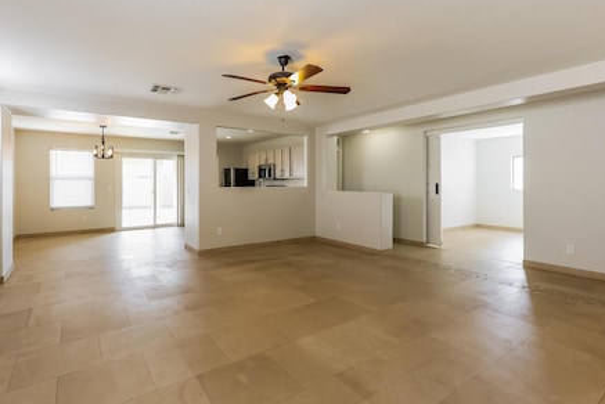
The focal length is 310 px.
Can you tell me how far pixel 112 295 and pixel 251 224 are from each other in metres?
3.10

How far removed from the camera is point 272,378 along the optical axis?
2182 millimetres

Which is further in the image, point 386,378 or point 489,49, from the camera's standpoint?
point 489,49

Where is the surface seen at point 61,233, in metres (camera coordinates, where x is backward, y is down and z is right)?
(-7.43, 0.77, -6.12)

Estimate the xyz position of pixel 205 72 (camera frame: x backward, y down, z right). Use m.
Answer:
(-3.55, -1.54, -1.17)

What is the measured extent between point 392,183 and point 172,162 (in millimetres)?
6286

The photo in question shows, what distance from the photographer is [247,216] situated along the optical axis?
20.7ft

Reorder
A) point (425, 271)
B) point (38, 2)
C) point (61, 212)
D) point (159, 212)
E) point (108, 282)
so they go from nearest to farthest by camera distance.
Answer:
point (38, 2)
point (108, 282)
point (425, 271)
point (61, 212)
point (159, 212)

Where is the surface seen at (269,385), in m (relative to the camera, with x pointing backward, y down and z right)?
(-2.11, 1.20, -0.24)

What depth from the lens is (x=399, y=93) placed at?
182 inches

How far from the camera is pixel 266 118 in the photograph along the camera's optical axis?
244 inches

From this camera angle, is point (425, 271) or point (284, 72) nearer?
point (284, 72)

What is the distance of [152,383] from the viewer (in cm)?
205

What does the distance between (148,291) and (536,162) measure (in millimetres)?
5823

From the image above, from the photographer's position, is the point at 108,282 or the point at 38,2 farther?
the point at 108,282

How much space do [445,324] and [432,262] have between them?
2.51m

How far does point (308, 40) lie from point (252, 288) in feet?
9.45

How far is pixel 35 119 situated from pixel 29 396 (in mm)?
6246

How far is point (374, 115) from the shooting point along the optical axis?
5.89 metres

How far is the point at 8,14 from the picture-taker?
216 centimetres

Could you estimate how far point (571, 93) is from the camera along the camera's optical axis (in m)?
4.02

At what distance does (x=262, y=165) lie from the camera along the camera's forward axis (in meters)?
9.28

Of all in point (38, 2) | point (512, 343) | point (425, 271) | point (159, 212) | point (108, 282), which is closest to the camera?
point (38, 2)
